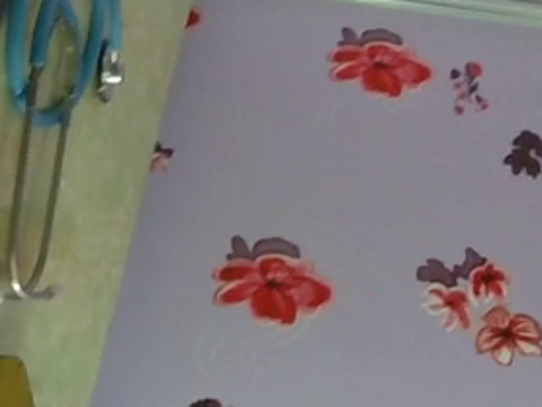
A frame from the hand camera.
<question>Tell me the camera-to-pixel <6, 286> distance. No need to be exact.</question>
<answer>46 cm</answer>
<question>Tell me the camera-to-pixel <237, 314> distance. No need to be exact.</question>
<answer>79 cm</answer>
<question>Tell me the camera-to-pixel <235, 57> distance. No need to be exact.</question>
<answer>88 cm</answer>
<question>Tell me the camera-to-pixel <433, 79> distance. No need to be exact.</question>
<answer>86 cm</answer>
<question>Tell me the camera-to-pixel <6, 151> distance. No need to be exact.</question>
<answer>43 cm</answer>
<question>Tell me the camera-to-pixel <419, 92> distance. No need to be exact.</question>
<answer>86 cm</answer>
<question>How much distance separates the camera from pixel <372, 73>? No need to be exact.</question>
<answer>86 cm</answer>
